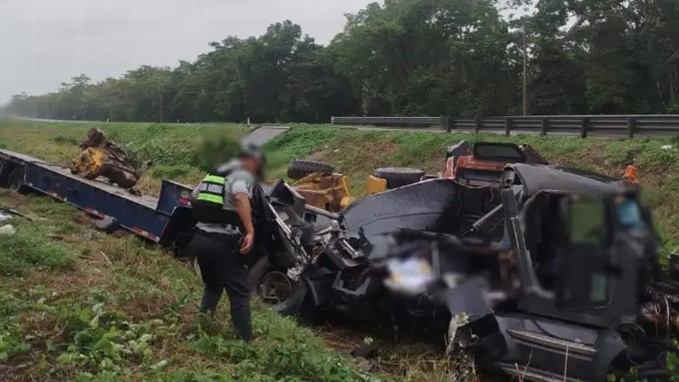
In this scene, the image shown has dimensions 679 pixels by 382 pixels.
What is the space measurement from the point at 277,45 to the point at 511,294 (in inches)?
124

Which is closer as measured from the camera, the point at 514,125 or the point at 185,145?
the point at 185,145

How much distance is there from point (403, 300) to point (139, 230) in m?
4.01

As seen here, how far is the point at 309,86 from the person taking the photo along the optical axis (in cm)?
691

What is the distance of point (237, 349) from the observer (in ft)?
13.9

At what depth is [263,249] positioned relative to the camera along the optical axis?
20.4 ft

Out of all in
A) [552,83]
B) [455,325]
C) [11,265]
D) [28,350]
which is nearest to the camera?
[28,350]

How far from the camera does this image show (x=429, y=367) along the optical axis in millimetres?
5043

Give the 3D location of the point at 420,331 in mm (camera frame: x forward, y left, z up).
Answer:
(5603, -672, -1162)

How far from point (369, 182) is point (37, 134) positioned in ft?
16.4

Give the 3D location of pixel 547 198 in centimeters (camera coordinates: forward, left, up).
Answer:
(485, -149, -5)

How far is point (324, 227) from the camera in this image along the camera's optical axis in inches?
256

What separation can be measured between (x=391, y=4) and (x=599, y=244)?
35.9 meters

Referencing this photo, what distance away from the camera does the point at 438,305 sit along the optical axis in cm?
521

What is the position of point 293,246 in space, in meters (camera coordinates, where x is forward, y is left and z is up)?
(5.96, 0.41, -0.49)

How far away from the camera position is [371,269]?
5585mm

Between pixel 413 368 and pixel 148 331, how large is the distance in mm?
1787

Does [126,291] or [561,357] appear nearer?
[561,357]

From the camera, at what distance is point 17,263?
5.89 metres

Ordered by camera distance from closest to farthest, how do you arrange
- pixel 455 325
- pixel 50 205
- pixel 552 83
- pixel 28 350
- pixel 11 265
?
1. pixel 28 350
2. pixel 455 325
3. pixel 11 265
4. pixel 50 205
5. pixel 552 83

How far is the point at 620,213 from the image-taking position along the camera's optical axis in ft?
15.1

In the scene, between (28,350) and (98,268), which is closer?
(28,350)

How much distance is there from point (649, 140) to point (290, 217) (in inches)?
446
